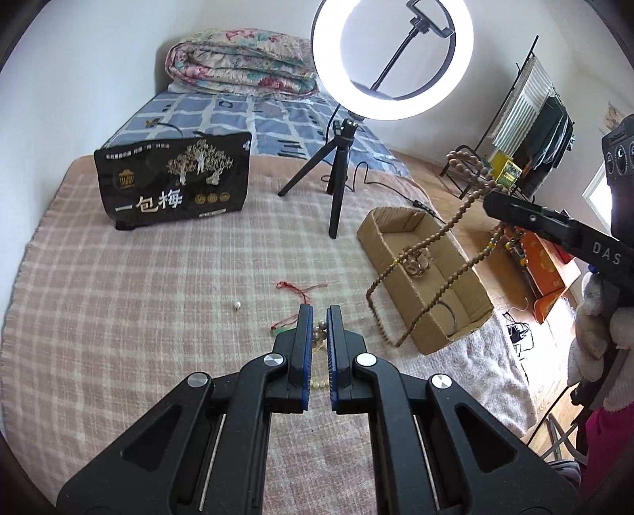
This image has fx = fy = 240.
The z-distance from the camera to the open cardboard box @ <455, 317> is 38 centimeters.
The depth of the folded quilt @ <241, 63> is 77 centimeters.
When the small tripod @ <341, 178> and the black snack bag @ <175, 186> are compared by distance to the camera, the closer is the black snack bag.
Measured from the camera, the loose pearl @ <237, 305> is 29 centimeters away.
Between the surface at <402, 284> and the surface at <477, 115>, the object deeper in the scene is the surface at <477, 115>.
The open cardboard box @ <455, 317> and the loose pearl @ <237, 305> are 37 centimeters apart.
